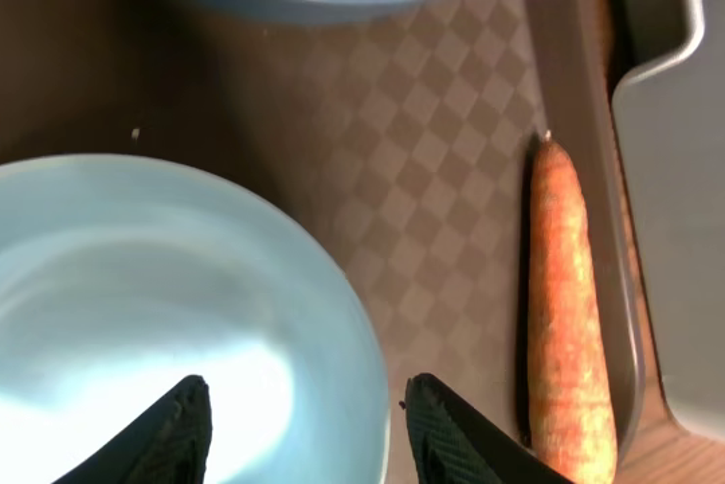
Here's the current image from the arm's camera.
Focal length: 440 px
| Up/down to aim the fingers at the white-blue bowl at (89, 276) (camera frame) | Up |
| fingertip-to-orange carrot at (572, 422) distance | 11 cm |
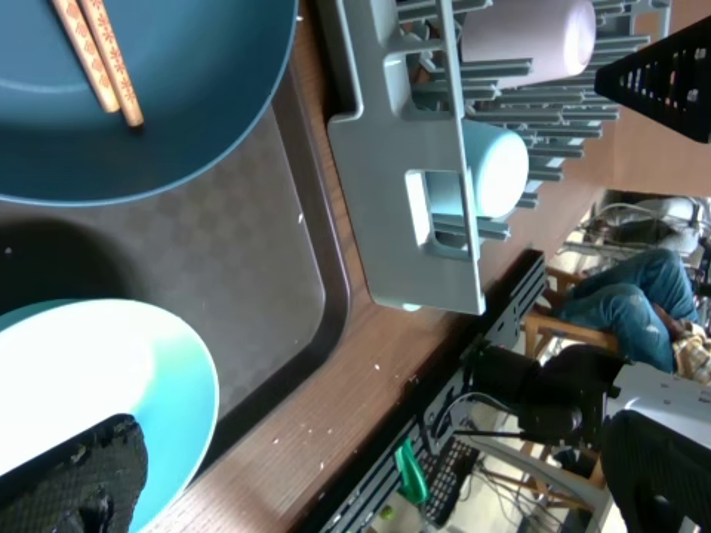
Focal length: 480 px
| Up/down to aim the fingers at the blue plate at (5, 133) (camera frame) | Up |
